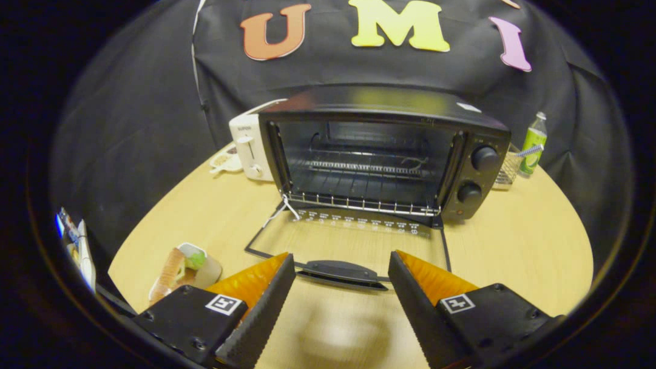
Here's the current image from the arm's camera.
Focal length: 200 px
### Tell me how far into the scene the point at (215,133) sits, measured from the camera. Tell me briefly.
789 millimeters, roughly.

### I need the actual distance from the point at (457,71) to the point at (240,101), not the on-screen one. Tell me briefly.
About 850 millimeters, straight-line.

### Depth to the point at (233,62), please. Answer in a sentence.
That's 585 millimeters.

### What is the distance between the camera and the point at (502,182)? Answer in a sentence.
It's 309 millimeters away.

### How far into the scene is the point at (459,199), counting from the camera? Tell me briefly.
231 millimeters from the camera.

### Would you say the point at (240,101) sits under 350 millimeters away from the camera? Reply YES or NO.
NO.

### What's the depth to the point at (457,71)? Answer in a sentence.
I'd say 451 millimeters.

